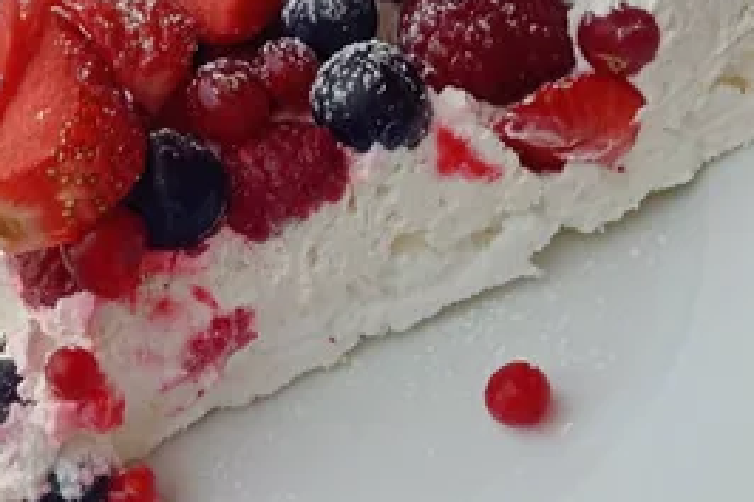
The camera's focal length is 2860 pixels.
> Between the strawberry half seen at (60, 148) and the raspberry seen at (486, 26), how far is it?
Around 5.7 centimetres.
